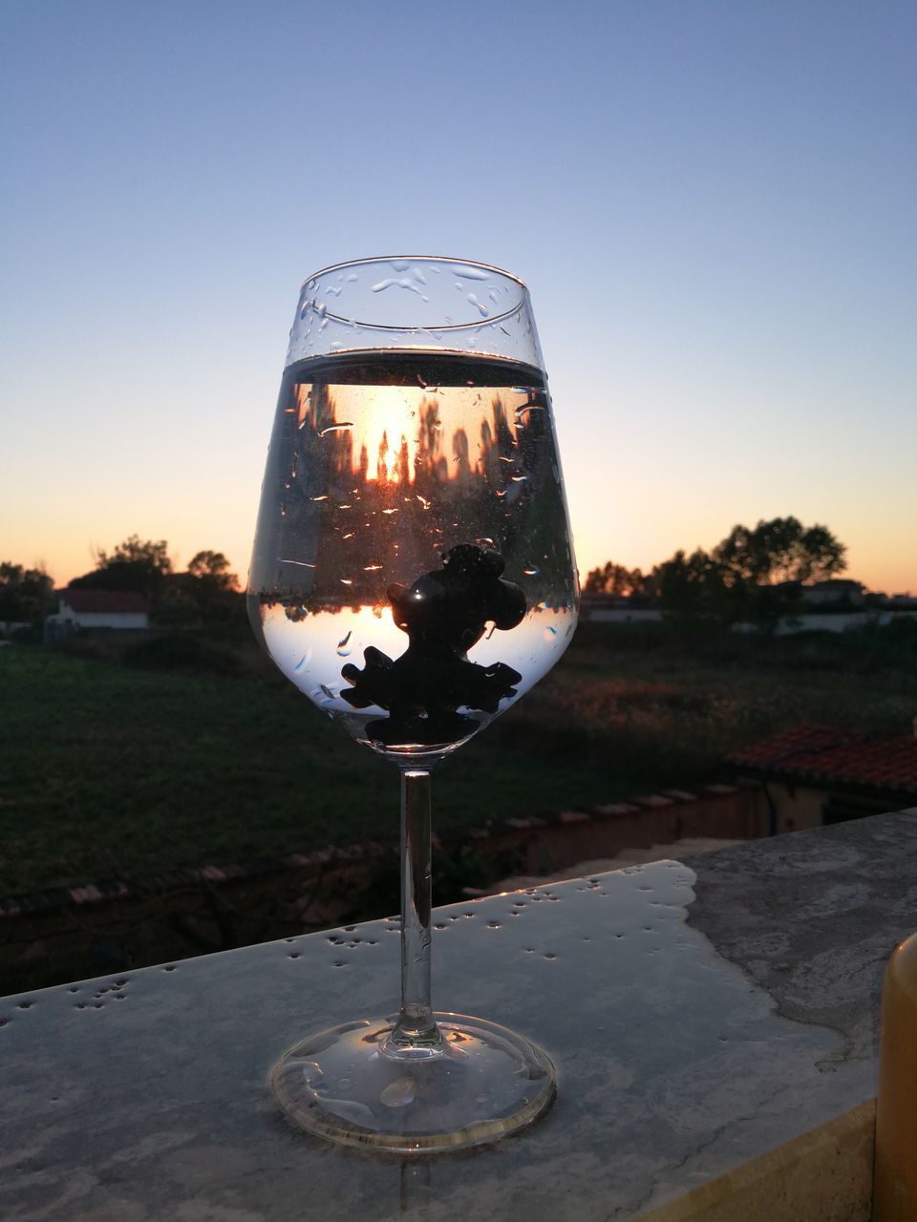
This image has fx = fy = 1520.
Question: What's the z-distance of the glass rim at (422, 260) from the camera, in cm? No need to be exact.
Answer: 39 cm

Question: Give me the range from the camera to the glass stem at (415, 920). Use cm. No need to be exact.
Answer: 39 cm

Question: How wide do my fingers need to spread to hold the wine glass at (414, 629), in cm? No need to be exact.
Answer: 8 cm

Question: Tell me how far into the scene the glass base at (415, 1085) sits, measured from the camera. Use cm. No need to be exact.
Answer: 39 cm

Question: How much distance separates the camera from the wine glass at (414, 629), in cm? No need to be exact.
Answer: 36 cm

